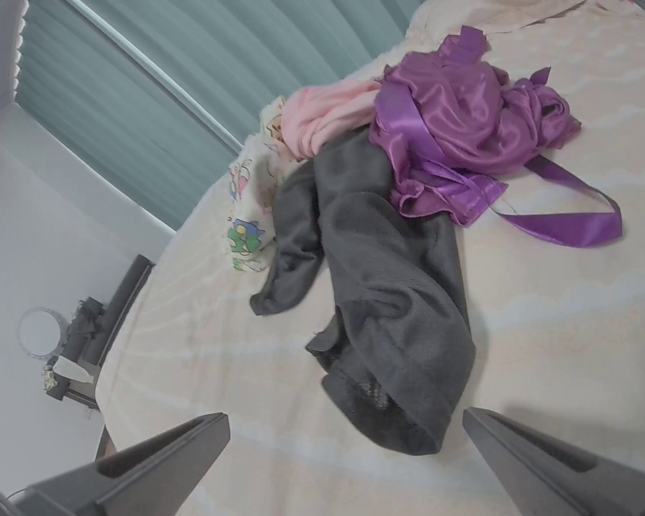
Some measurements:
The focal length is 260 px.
Depth reading at the point at x=335, y=270? Answer in cm. Round it. Number only.

16

Depth reading at the point at x=238, y=478? Answer in cm. Round it. Number only.

16

Report the depth value at the point at x=565, y=348. Answer in cm. Round it. Number only.

8

Can you tell how far the point at x=257, y=243 is from the camera? Answer in cm. Round it. Number only.

31

Give me the depth of the point at x=419, y=481. Answer in cm. Round it. Number only.

9

Next: the point at x=548, y=214 or the point at x=425, y=117, which is closer to the camera?

point at x=548, y=214

